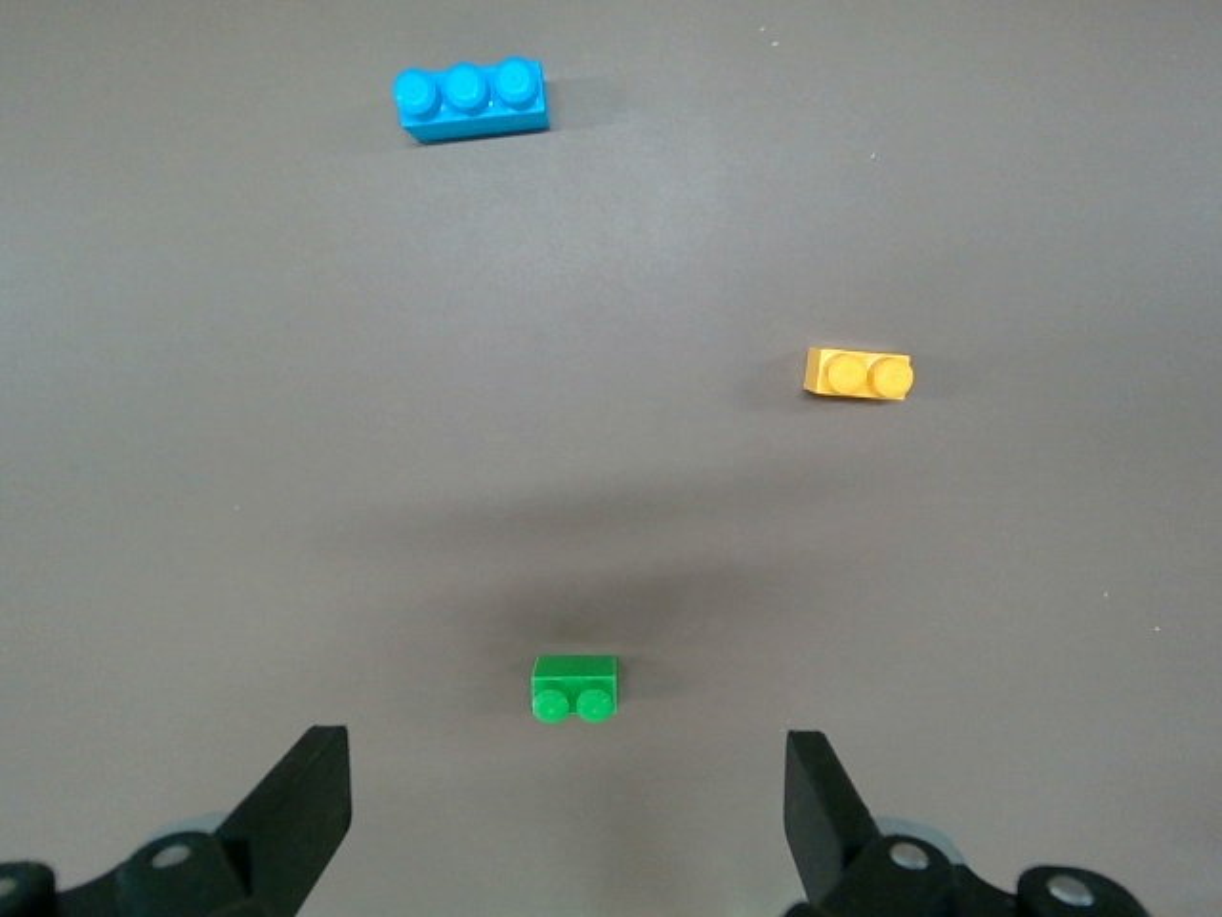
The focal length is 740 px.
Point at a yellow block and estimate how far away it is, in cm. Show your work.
Pixel: (846, 373)
Edges: (805, 369), (914, 379)
Size in the image = √((914 − 805)² + (379 − 369)²) = 109 px
True size ≈ 7.3 cm
Depth = focal length × true size ÷ size in the image = 740 × 7.3 ÷ 109 = 49.6 cm
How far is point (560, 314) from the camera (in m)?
0.535
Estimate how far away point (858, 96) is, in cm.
50.9
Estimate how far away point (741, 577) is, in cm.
57.4
